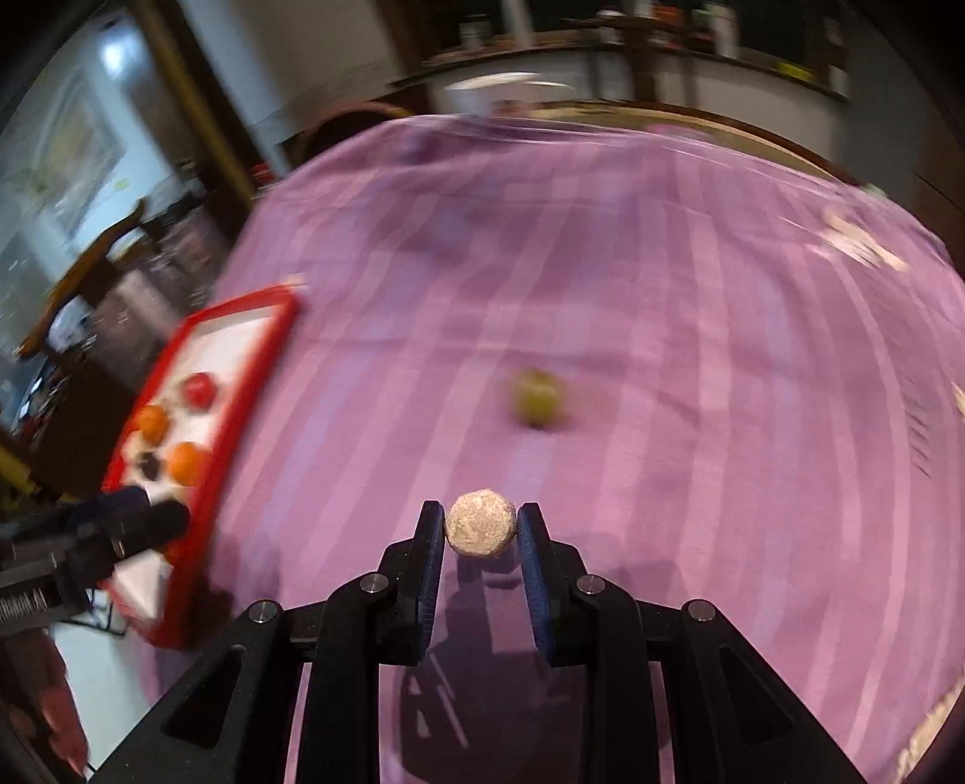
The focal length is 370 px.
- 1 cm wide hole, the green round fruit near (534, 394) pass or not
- no
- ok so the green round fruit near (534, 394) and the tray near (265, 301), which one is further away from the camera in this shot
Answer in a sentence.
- The tray sits farther back.
